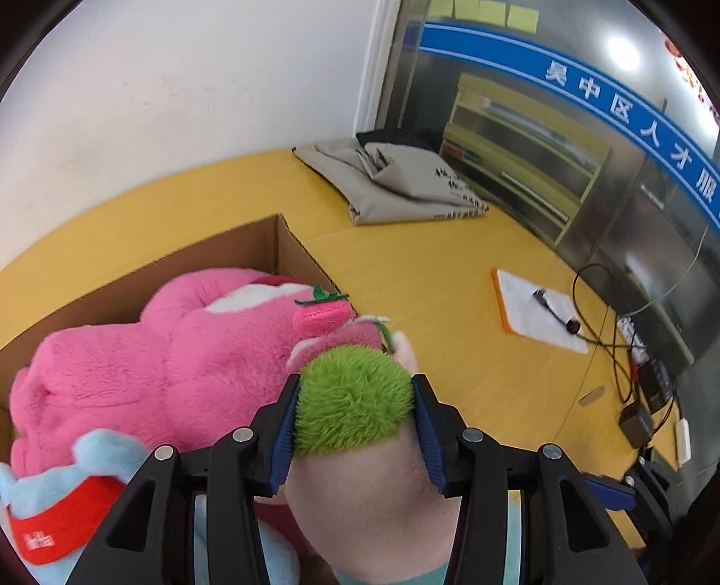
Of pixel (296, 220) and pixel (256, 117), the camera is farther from pixel (256, 117).
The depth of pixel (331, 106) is sixty centimetres.
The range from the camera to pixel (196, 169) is forty-nine centimetres.
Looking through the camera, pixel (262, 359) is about eleven centimetres away.
